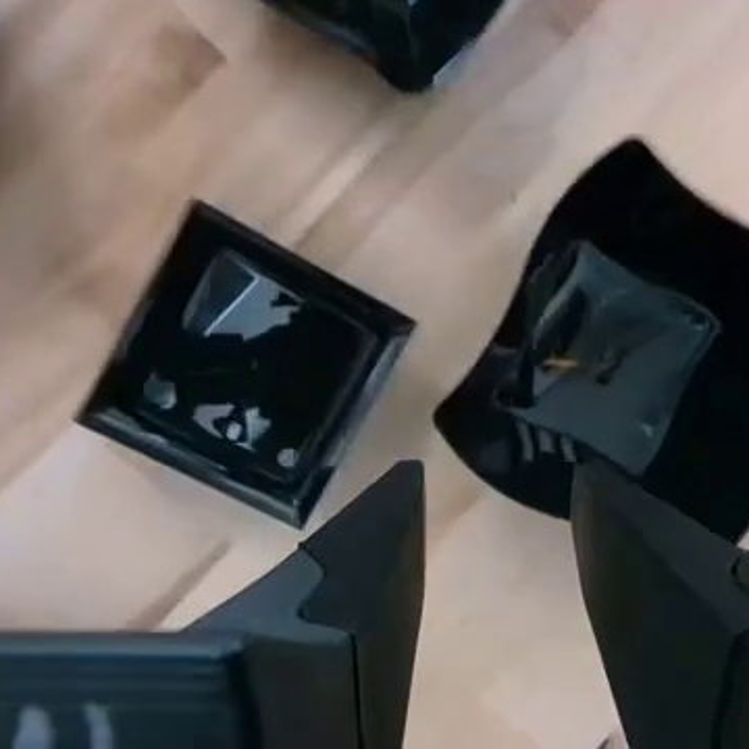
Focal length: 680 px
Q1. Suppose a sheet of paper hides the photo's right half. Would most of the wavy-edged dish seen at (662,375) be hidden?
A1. yes

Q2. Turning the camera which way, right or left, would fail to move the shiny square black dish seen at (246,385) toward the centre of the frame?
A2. right

